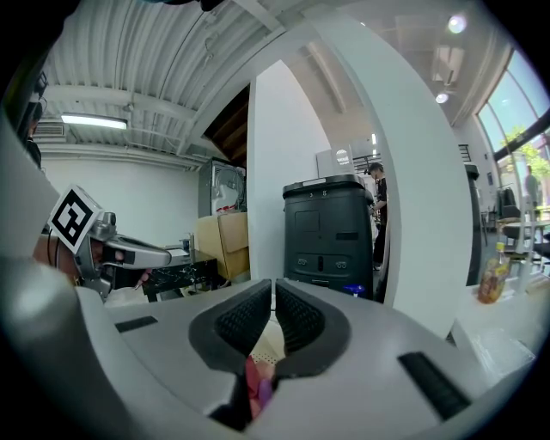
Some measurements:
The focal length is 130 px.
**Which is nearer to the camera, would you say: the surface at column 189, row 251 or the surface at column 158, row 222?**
surface at column 189, row 251

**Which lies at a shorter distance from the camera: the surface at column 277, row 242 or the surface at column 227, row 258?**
surface at column 227, row 258

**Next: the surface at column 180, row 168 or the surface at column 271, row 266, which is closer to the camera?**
surface at column 271, row 266

